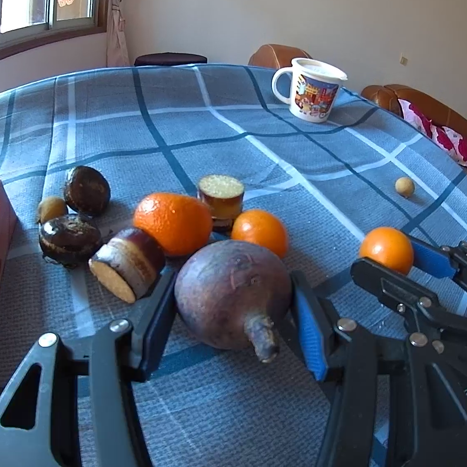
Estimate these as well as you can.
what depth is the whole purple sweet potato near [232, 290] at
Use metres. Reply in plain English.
Seen from the camera, the whole purple sweet potato near [232, 290] lies at a depth of 0.088 metres.
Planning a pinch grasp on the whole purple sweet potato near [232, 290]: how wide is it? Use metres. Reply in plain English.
Width-wise, the whole purple sweet potato near [232, 290] comes in at 0.047 metres.
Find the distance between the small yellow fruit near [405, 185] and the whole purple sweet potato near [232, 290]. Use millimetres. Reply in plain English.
The real-world distance between the small yellow fruit near [405, 185] and the whole purple sweet potato near [232, 290] is approximately 289 millimetres.
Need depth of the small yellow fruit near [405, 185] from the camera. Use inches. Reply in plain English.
The small yellow fruit near [405, 185] lies at roughly 10.5 inches from the camera.
